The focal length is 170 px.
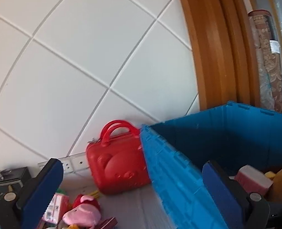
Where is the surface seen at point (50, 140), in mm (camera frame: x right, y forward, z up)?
(-396, 665, -116)

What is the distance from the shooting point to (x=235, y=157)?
627 mm

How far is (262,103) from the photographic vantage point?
0.93 m

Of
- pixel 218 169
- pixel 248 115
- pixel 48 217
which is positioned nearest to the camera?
pixel 218 169

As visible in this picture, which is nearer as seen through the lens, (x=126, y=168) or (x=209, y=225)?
(x=209, y=225)

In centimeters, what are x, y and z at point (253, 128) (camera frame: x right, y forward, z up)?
(41.1, 52.2, -5.1)

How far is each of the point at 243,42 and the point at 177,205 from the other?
0.94 m

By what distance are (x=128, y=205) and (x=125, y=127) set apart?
324 millimetres

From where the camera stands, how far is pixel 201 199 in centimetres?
22.4

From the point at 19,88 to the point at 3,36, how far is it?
26.3 centimetres

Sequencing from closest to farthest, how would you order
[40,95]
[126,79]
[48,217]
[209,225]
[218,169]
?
[218,169] < [209,225] < [48,217] < [40,95] < [126,79]

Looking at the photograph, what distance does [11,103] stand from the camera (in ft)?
1.88

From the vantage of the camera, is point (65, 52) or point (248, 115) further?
point (65, 52)

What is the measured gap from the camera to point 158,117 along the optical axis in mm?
834

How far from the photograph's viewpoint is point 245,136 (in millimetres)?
567

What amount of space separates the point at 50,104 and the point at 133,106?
370 mm

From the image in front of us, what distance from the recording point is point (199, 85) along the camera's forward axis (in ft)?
2.63

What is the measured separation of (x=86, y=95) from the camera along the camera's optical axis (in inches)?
27.31

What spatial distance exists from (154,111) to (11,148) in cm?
70.6

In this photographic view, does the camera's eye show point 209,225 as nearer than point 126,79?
Yes

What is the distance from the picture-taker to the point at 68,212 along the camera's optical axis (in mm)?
424

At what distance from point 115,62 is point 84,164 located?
0.48m

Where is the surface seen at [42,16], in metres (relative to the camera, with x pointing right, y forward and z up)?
(-0.421, 0.559, 0.425)
